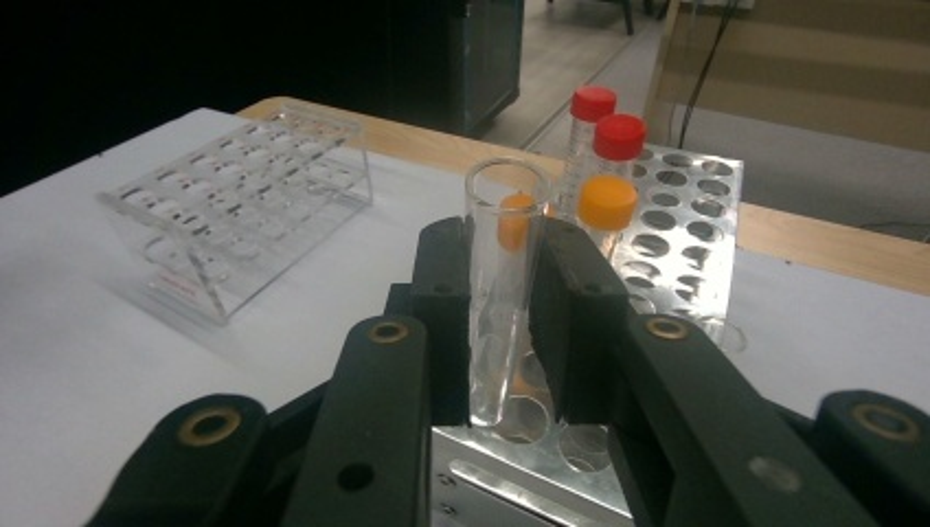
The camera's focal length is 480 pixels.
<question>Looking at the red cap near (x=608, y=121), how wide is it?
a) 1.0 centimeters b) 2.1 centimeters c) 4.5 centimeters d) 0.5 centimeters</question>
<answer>b)</answer>
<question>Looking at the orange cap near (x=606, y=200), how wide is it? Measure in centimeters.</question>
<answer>2.0 centimeters</answer>
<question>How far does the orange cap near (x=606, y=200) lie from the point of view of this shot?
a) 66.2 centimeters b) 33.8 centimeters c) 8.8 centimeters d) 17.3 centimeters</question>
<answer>d)</answer>
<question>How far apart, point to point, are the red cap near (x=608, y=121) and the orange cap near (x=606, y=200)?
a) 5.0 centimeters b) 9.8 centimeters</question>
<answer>a)</answer>
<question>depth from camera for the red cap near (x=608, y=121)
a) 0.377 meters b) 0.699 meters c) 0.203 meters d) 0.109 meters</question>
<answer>c)</answer>
